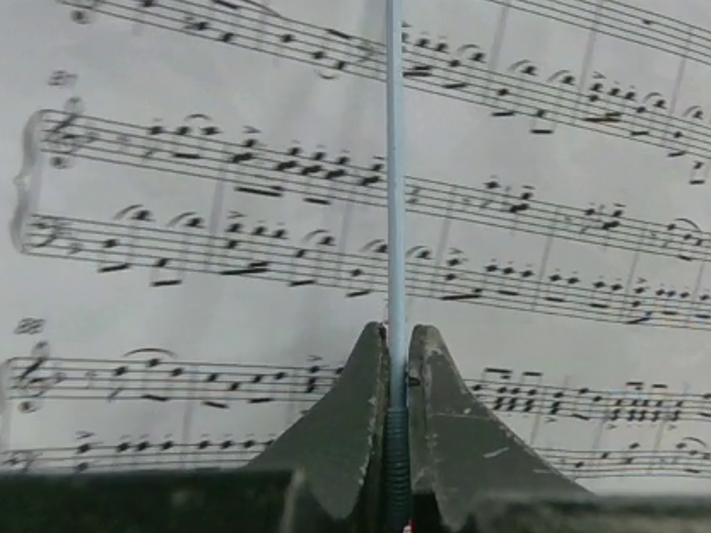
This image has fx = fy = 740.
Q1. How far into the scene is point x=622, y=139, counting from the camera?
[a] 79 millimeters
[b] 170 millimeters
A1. [b] 170 millimeters

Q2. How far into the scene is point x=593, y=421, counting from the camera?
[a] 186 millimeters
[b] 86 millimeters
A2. [a] 186 millimeters

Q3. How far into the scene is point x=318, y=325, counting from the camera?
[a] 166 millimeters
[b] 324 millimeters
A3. [a] 166 millimeters

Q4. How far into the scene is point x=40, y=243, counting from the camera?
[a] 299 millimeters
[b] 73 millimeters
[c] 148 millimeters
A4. [c] 148 millimeters

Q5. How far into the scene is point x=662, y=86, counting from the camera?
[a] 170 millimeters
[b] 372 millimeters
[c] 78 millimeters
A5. [a] 170 millimeters

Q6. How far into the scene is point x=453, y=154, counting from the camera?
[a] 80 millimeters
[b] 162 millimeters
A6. [b] 162 millimeters

